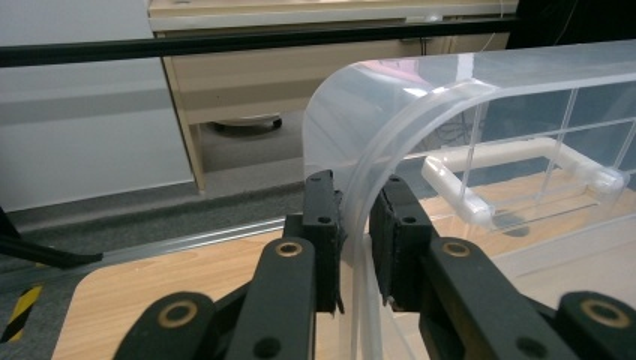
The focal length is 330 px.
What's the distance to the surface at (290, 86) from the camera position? I'd say 1.31 metres.
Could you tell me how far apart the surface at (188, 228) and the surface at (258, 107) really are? Close to 0.55 metres.
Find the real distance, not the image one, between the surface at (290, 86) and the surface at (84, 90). Roughly 0.71 metres in a straight line.
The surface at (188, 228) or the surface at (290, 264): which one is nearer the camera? The nearer one is the surface at (290, 264).
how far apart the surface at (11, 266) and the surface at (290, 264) About 1.49 metres, straight-line.
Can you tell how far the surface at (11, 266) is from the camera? Looks like 1.10 metres.
